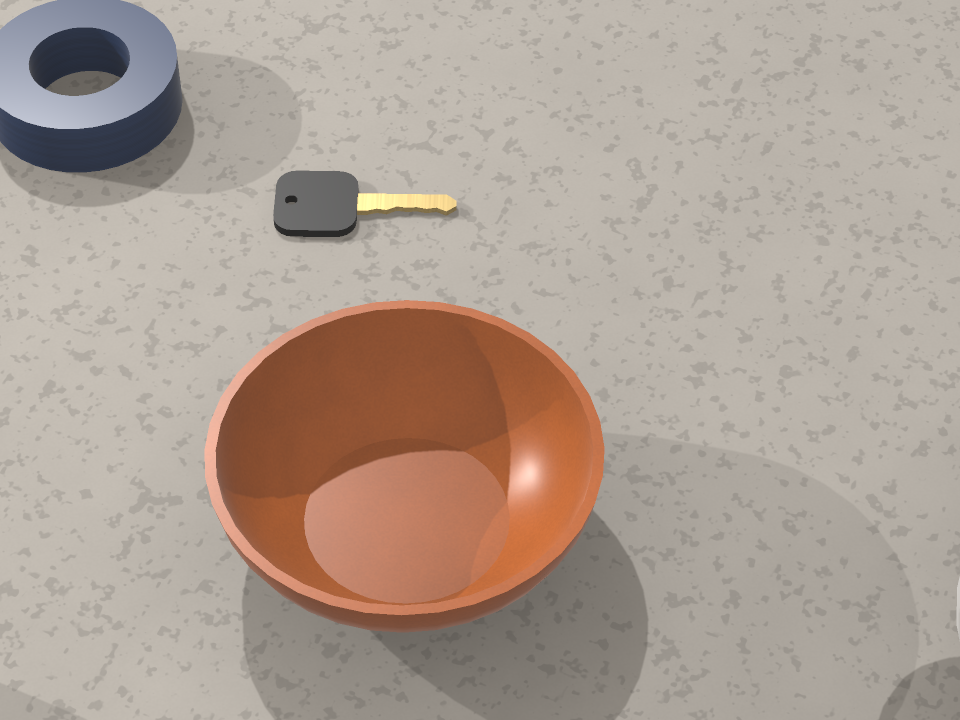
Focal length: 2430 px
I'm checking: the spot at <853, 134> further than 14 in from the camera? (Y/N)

Y

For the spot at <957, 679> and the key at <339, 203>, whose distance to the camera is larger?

key at <339, 203>

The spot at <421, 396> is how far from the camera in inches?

27.2

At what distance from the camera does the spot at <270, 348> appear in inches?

26.4

